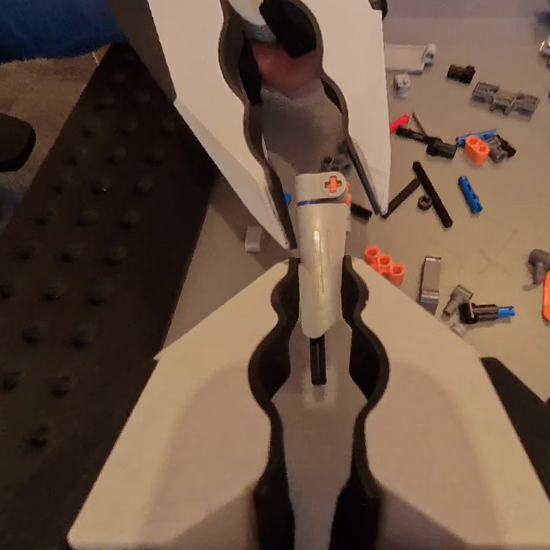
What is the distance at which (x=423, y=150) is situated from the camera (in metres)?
0.29

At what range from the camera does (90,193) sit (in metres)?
0.28

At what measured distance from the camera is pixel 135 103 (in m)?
0.31

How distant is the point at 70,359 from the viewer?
8.68 inches
